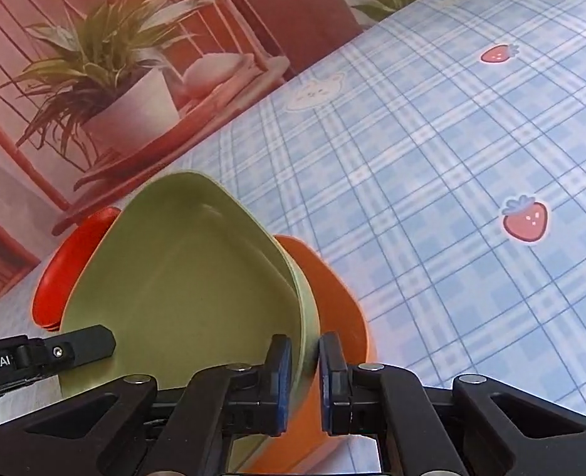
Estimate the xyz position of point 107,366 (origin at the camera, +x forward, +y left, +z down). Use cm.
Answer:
(20.9, 9.0, 6.2)

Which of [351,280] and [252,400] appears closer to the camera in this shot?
[252,400]

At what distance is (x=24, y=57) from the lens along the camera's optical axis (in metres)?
0.527

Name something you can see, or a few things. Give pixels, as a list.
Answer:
- orange plate (332, 300)

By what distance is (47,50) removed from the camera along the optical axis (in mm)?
532

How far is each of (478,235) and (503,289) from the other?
3.7 cm

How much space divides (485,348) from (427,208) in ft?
0.316

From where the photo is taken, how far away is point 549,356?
175 millimetres

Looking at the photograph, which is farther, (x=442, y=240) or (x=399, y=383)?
(x=442, y=240)

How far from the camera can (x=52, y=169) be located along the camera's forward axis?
65.3 cm

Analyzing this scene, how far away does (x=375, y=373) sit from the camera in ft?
0.317

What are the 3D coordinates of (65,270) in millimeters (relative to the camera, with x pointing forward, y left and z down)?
(390, 206, 30)

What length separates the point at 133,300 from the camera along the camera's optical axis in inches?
8.63

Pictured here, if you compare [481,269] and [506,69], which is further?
[506,69]

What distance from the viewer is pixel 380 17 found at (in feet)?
1.976

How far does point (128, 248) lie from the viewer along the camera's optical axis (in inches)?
8.49

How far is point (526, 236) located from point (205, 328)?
6.32 inches

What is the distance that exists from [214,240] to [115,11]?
1.564 feet
